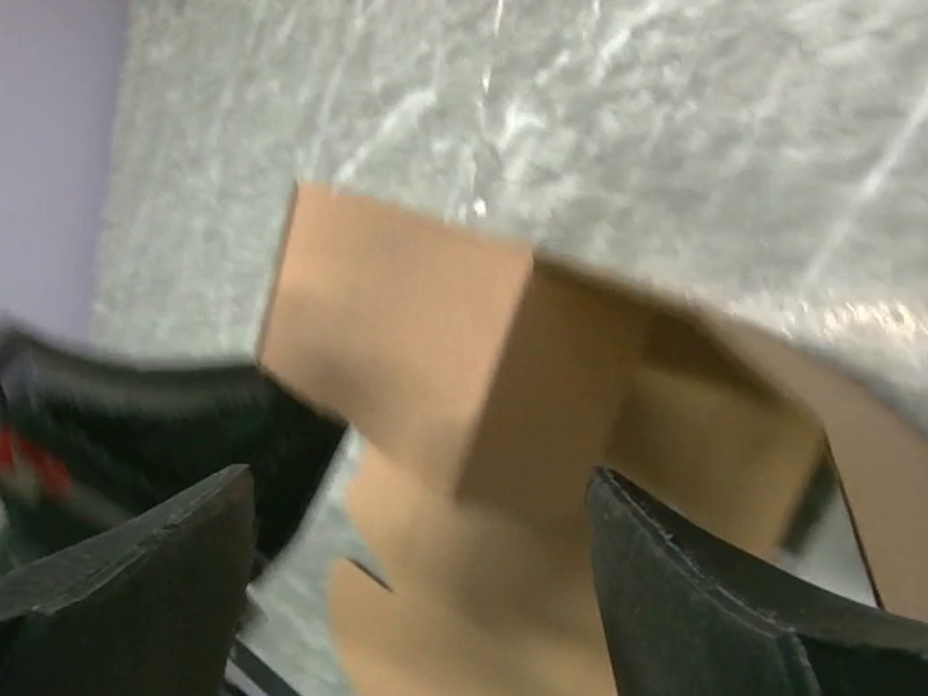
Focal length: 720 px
What depth does the camera see the brown box located at x=492, y=368 at? I need it in inches. Number only.
6.1
From the wrist camera, does the brown box located at x=492, y=368 show up left or right of the gripper?
right
